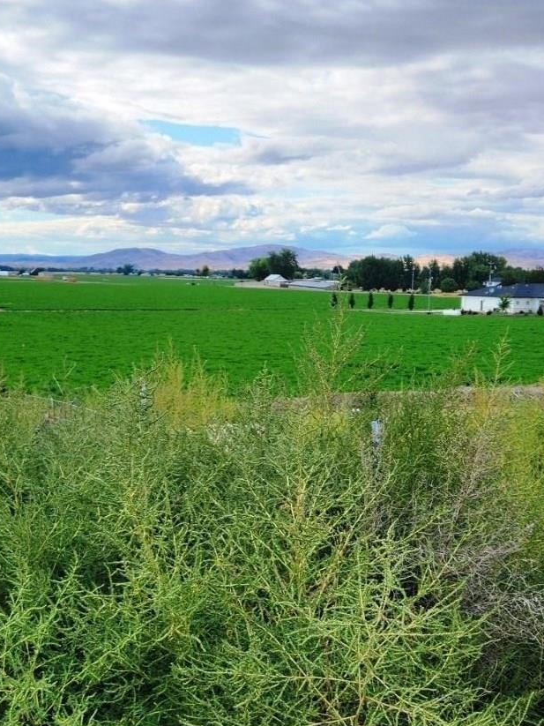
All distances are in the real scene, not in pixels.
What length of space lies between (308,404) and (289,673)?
2.23 metres

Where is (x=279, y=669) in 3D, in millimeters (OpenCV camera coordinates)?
(17, 808, 2046)

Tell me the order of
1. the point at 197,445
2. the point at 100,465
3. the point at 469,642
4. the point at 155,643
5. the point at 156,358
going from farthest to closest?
the point at 156,358
the point at 197,445
the point at 100,465
the point at 469,642
the point at 155,643

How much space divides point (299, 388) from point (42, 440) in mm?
1455

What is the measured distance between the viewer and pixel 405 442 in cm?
403

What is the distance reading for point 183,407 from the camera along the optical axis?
6399 millimetres

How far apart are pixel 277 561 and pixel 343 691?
545mm

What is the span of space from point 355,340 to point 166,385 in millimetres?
3456

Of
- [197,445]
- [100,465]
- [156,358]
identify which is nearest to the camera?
[100,465]

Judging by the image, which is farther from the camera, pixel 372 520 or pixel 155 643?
pixel 372 520

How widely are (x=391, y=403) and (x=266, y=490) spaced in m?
1.88

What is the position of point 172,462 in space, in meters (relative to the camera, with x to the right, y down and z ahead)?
(-0.45, 0.45, 3.48)

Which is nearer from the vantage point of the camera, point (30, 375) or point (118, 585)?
point (118, 585)

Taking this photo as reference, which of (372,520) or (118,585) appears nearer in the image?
(118,585)

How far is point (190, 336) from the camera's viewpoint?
51.6 meters

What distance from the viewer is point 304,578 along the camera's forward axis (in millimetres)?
2232

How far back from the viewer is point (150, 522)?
8.24 ft

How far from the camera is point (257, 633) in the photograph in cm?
220

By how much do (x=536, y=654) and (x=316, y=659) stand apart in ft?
5.18

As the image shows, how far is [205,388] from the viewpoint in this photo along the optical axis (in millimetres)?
7492

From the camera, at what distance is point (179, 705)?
2181 mm

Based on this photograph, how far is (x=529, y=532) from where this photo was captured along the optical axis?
3359 mm

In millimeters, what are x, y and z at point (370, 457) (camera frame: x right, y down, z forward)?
(430, 429, 3554)
